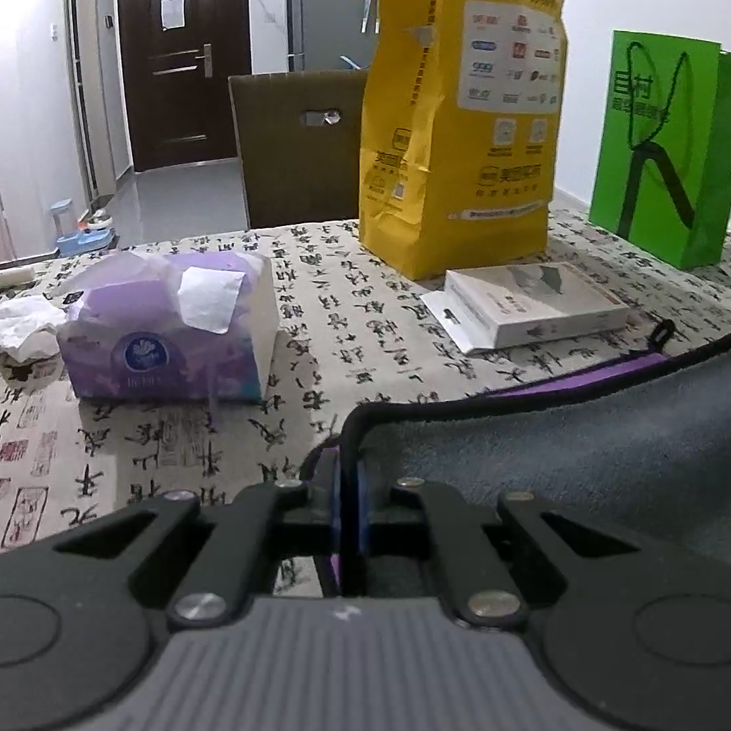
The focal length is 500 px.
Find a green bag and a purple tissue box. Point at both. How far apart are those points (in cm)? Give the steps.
Green bag: at (678, 94), depth ≈ 43.2 cm
Purple tissue box: at (175, 327), depth ≈ 27.9 cm
Difference across the image ≈ 55.0 cm
Depth difference = 43.2 - 27.9 = 15.3 cm
Distance = √(difference across the image² + depth difference²) = √(55.0² + 15.3²) = 57.1 cm
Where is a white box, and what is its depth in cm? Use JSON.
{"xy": [499, 306], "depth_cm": 36.7}
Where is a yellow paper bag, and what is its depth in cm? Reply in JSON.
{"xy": [465, 82], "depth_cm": 36.1}
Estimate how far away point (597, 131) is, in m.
1.134
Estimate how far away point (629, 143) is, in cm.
52.0
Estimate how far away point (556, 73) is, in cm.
38.3
